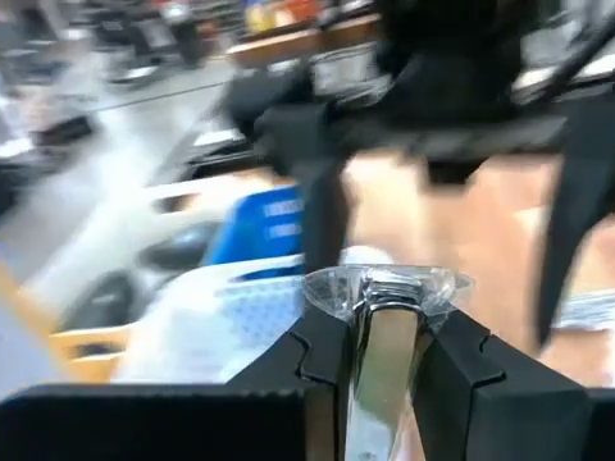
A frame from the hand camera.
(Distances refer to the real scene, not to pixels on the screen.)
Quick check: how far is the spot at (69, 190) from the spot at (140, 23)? 248.5 centimeters
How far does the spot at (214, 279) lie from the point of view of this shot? 30.1 centimeters
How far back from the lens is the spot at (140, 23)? 484.5 centimeters
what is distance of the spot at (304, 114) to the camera 16.4 centimeters
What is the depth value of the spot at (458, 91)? 15.6 centimeters
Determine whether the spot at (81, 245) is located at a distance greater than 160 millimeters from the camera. yes
